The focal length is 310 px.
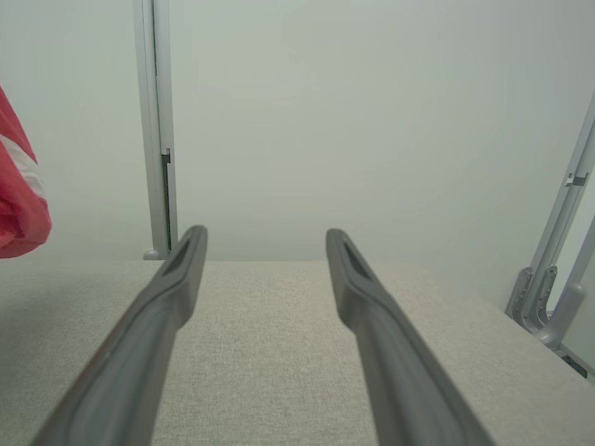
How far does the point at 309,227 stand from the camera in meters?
0.78

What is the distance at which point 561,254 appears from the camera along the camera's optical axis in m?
0.88

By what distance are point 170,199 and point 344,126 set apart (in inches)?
17.52

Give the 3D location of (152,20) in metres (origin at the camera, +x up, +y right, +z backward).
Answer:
(0.415, -0.295, -0.582)

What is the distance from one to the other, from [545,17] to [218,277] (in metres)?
0.88

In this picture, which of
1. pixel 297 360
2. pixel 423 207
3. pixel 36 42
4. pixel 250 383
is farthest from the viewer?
pixel 423 207

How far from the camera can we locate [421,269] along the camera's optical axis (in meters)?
0.54

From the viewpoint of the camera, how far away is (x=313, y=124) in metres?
0.69

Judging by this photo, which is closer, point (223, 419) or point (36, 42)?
point (223, 419)

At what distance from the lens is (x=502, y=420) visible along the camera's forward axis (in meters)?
0.27

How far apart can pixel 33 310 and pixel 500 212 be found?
3.234 ft

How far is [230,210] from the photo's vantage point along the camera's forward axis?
741mm

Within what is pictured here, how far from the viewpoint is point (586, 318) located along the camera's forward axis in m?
0.76

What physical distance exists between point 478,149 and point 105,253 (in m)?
0.96

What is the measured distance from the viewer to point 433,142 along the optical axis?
2.436 feet

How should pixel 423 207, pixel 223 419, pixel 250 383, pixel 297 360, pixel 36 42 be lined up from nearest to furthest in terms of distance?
pixel 223 419 → pixel 250 383 → pixel 297 360 → pixel 36 42 → pixel 423 207

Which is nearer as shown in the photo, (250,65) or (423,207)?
(250,65)

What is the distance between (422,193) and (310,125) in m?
0.33

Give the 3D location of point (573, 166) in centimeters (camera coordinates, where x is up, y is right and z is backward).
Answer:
(14.3, 69.5, -80.1)

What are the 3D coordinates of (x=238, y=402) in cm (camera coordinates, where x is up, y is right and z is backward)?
(-15.0, -4.9, -24.8)

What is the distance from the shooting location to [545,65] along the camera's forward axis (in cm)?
71.0

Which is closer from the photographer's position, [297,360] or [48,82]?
[297,360]

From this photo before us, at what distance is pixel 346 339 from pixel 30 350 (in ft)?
1.04
